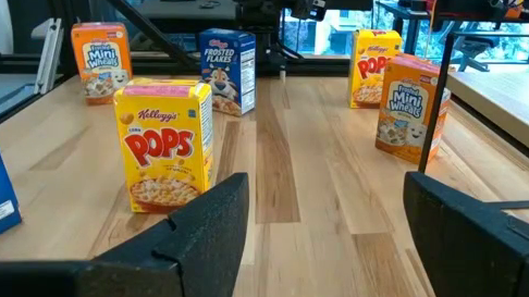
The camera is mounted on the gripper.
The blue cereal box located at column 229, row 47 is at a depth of 513 millimeters.
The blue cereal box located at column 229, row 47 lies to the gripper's left.
